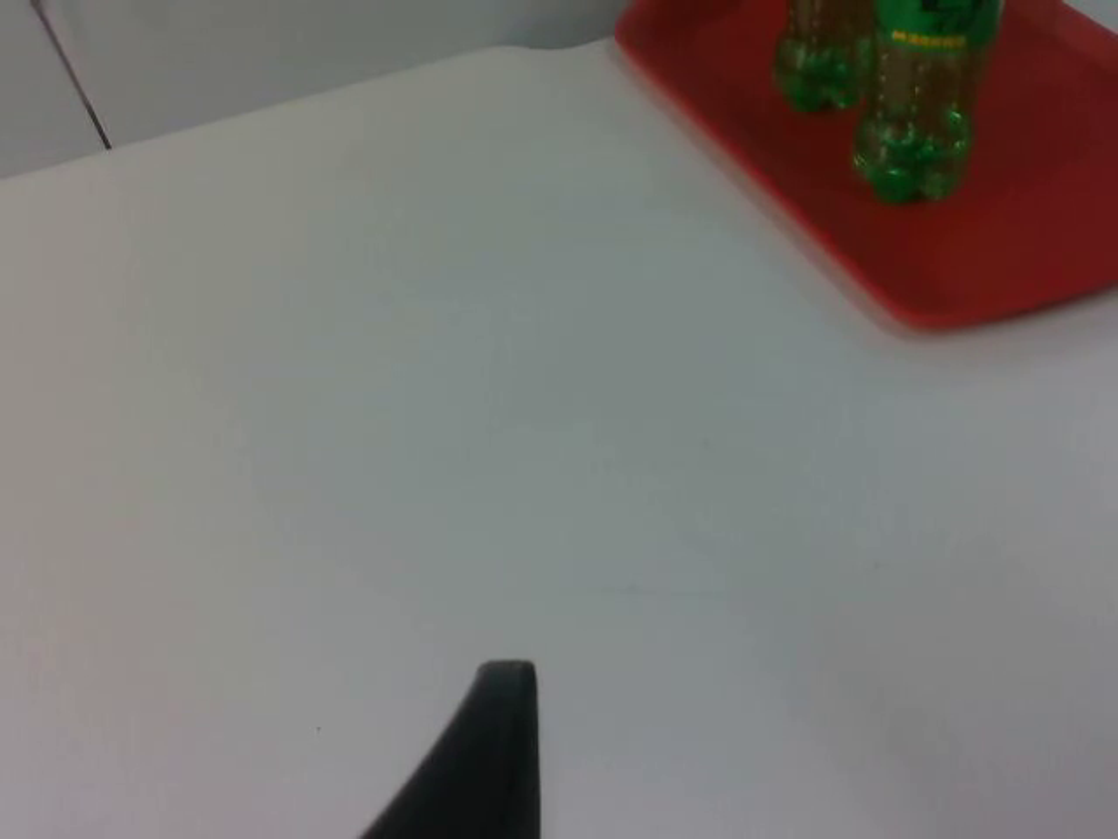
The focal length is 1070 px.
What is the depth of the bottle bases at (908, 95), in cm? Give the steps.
True span: about 5.4 cm
Edge pixels: (867, 89), (972, 106)
Apparent span = sqrt((972 - 867)^2 + (106 - 89)^2) = 106 px
Depth = focal length * true span / apparent span = 1070 * 5.4 / 106 = 54.5 cm
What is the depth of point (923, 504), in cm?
46.8
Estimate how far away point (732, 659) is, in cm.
42.8
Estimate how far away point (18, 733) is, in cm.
43.5
